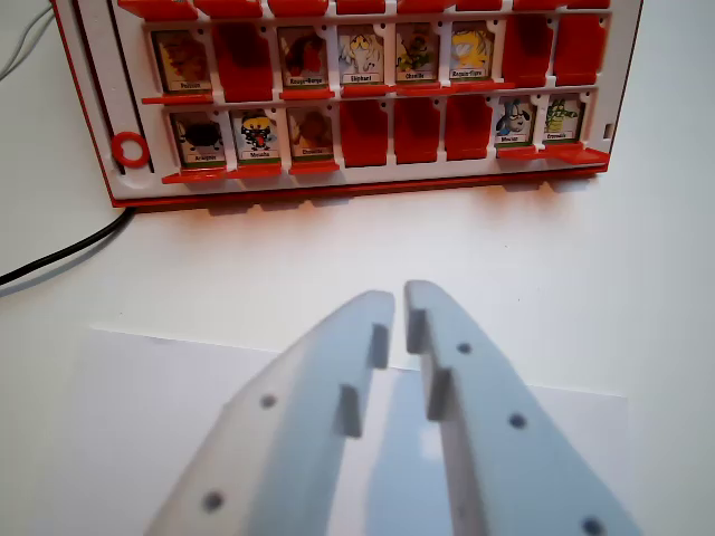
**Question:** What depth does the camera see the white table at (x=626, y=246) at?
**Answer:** 244 millimetres

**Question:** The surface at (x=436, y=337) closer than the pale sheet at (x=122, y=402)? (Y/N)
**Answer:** Y

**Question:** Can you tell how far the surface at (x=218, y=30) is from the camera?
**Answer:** 197 millimetres

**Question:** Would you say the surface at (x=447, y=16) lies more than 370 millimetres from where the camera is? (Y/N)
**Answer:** N

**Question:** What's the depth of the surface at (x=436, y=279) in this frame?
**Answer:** 230 millimetres

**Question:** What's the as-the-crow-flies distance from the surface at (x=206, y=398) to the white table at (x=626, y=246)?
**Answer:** 262 millimetres

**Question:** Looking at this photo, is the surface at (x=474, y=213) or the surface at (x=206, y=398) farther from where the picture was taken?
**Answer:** The surface at (x=474, y=213)

